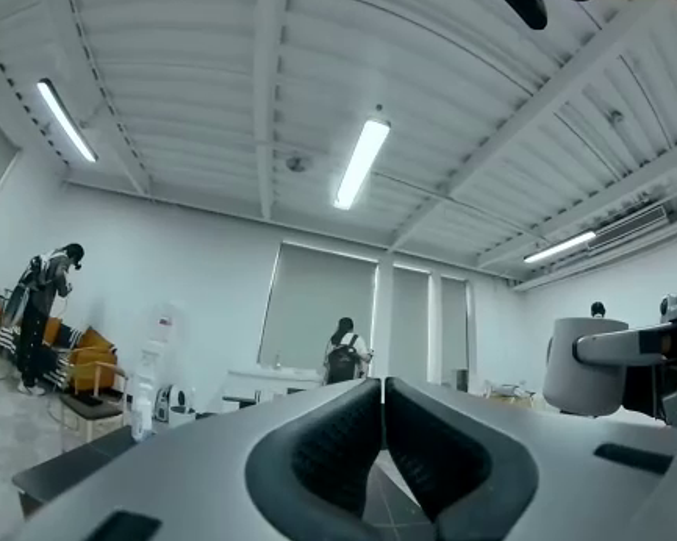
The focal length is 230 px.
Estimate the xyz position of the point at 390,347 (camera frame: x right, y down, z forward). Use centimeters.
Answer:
(81.5, 127.6, 369.4)

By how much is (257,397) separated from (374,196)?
9.310ft

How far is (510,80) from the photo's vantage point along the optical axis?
3.967 feet

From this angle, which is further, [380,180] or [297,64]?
[380,180]

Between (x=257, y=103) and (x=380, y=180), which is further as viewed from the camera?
(x=380, y=180)

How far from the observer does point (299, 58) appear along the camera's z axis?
4.823ft

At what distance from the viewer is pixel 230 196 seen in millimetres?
3453

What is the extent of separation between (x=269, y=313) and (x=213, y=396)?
1.385m

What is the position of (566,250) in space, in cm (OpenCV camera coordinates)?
(433.4, -35.8, 325.0)

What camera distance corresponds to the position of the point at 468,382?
12.334ft

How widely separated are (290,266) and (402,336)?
2177mm

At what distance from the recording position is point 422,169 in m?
2.387

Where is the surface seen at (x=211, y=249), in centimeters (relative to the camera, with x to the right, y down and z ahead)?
(-192.8, -30.8, 348.0)

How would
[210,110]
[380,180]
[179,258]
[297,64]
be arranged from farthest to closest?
[179,258]
[380,180]
[210,110]
[297,64]

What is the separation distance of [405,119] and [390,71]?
1.576 feet

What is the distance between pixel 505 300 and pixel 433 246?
2272 mm

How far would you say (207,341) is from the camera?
10.177 feet

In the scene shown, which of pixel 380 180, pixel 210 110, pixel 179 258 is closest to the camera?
pixel 210 110

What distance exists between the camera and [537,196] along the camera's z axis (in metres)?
2.294

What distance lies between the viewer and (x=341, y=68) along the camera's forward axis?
149.9cm

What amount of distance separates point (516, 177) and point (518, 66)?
136.0 cm

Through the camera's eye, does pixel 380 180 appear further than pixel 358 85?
Yes

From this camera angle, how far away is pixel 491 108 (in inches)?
59.01
